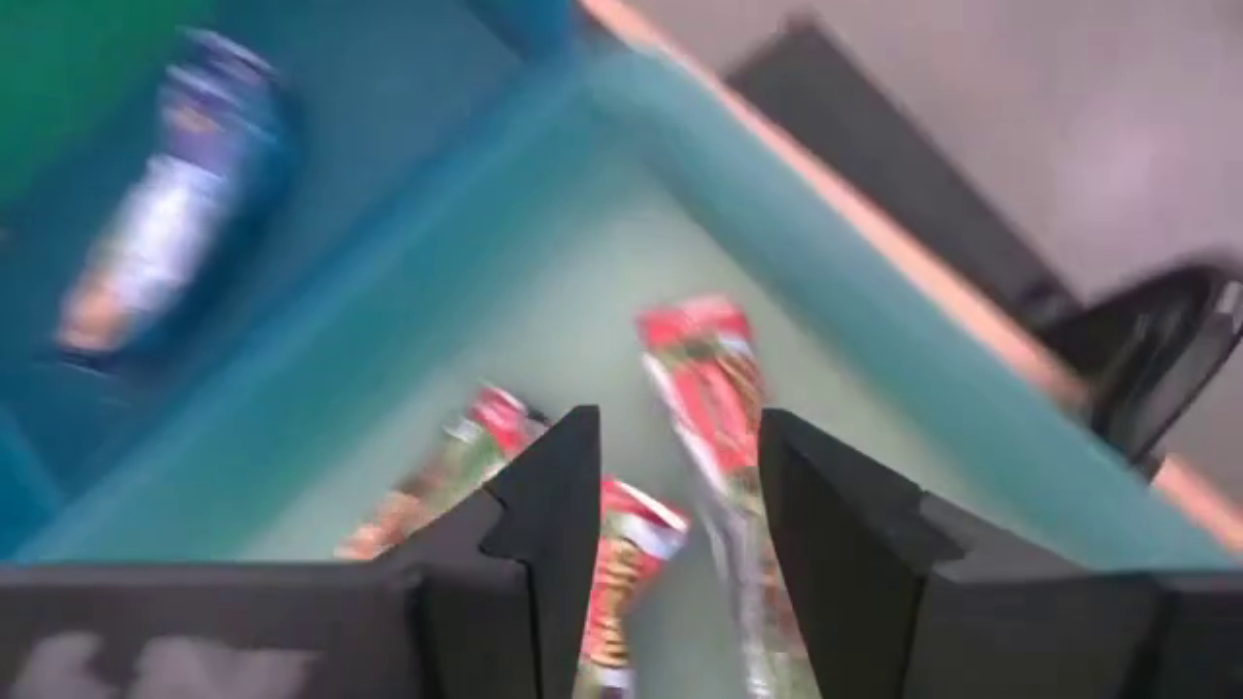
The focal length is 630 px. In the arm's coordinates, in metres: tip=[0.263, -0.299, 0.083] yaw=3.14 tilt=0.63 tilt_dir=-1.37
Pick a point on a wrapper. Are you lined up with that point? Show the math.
Wrapper: pixel (702, 366)
Where the gripper would land if it went straight down: (691, 474)
Offset right in the picture ~ 0.004 m
Offset up in the picture ~ 0.029 m
Picture right, in the arm's axes = (cos(yaw), sin(yaw)) = (cos(3.14), sin(3.14)) = (-1.000, 0.002)
Picture up, in the arm's axes = (-sin(yaw), cos(yaw)) = (-0.002, -1.000)
Move = offset right * picture right + offset up * picture up = 0.004 * (-1.000, 0.002) + 0.029 * (-0.002, -1.000) = (-0.004, -0.029) m
Target = tip + move = (0.263, -0.299) + (-0.004, -0.029) = (0.259, -0.328) m
Length of the move = sqrt((-0.004)**2 + (-0.029)**2) = 0.029 m
Lined up (within 0.02 m)? 0.029 >= 0.02, so no
